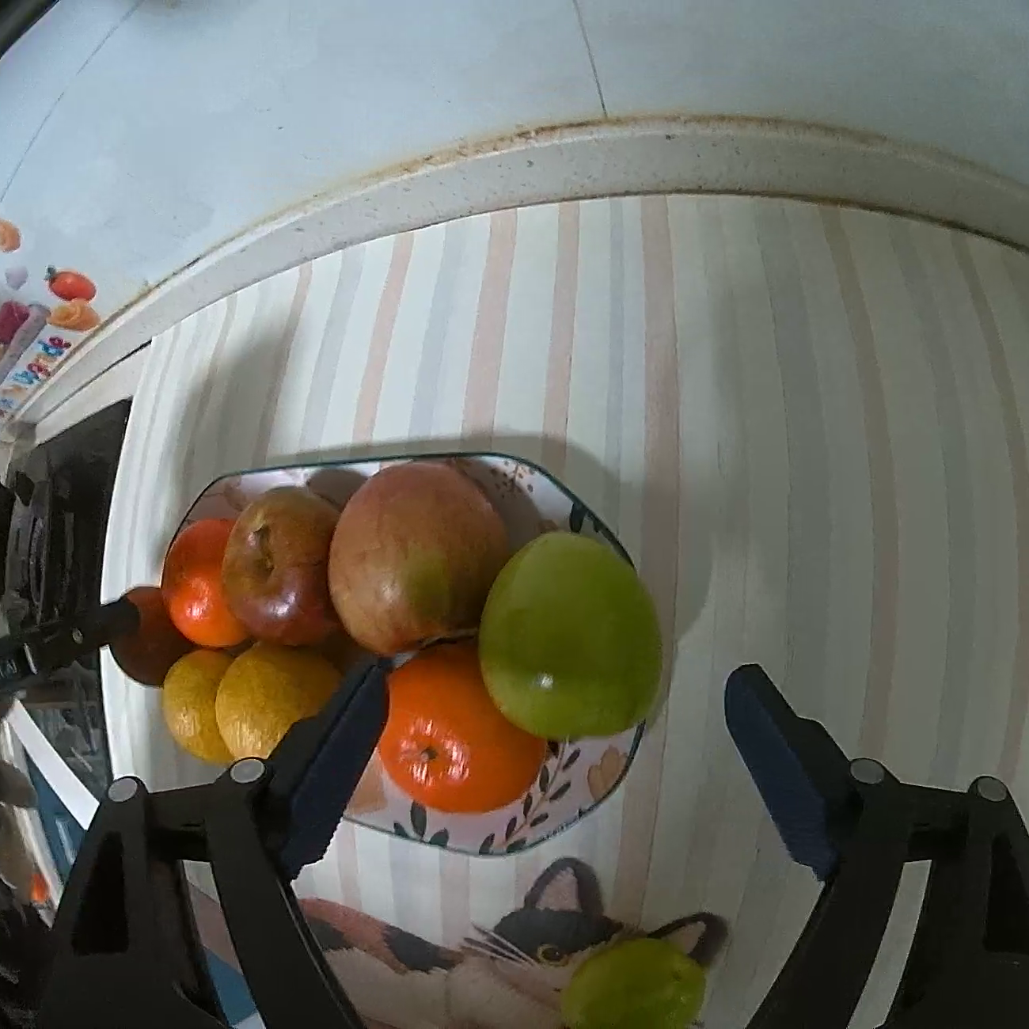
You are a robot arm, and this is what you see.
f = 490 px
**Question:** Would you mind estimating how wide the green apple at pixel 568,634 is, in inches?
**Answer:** 2.0 inches

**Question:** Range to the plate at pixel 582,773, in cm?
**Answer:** 16.3 centimeters

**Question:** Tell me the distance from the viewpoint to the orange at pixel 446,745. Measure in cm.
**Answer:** 14.0 centimeters

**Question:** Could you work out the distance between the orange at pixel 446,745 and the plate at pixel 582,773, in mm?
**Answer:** 54 millimeters

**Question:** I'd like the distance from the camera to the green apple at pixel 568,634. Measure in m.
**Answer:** 0.124 meters

